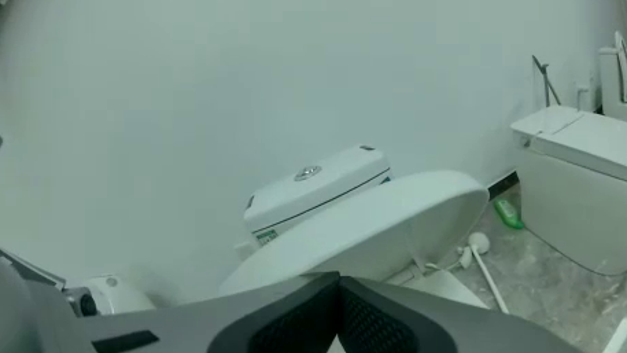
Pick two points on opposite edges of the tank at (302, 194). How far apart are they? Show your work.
True size ≈ 32.5 cm
Edge pixels: (245, 225), (383, 153)
Size in the image = √((383 − 245)² + (225 − 153)²) = 156 px
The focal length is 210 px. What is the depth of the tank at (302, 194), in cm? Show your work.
Depth = focal length × true size ÷ size in the image = 210 × 32.5 ÷ 156 = 43.8 cm
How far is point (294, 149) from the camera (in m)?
0.770
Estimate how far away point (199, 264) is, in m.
0.823
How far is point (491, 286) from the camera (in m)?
0.633
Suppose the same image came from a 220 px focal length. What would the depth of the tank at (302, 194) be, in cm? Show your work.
Depth = focal length × true size ÷ size in the image = 220 × 32.5 ÷ 156 = 45.8 cm
